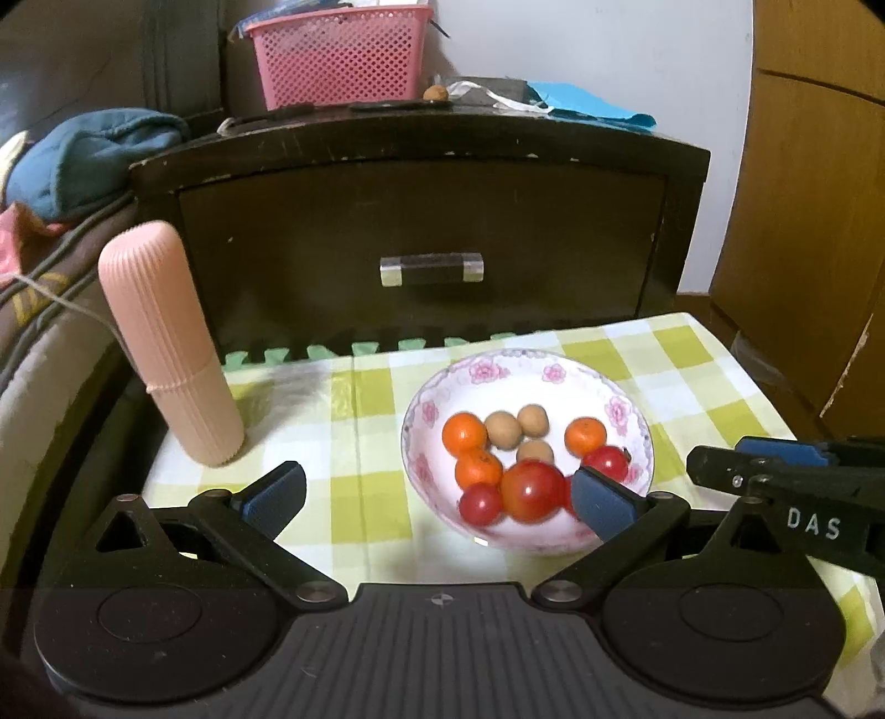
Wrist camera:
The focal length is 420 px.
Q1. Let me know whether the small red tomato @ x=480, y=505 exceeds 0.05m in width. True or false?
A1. false

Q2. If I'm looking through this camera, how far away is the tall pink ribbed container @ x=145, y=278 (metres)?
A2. 0.18

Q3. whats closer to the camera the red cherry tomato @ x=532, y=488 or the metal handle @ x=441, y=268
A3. red cherry tomato

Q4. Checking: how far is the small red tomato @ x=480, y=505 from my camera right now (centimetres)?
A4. 24

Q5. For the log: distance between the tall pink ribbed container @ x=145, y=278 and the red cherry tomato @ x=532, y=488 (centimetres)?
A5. 26

